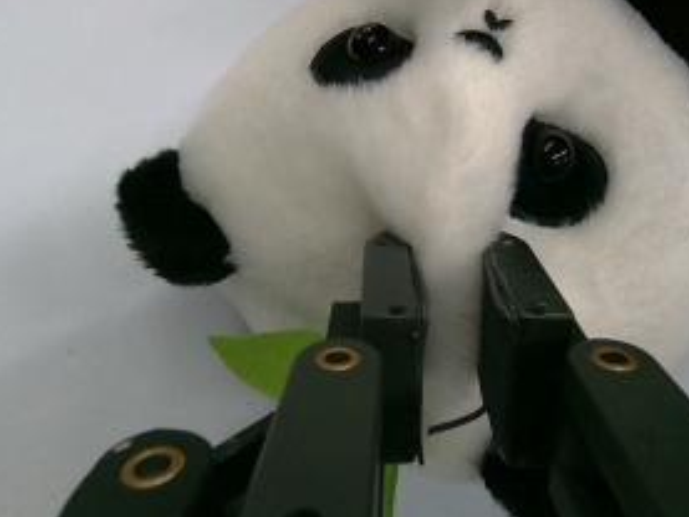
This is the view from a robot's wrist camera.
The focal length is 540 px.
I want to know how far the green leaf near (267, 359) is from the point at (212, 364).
0.023m

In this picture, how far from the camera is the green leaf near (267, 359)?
0.151m

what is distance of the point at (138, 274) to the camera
0.174m

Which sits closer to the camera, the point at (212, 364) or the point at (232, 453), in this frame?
the point at (232, 453)

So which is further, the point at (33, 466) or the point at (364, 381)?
the point at (33, 466)

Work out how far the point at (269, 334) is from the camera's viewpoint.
0.147m

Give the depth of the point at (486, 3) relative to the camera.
0.118m

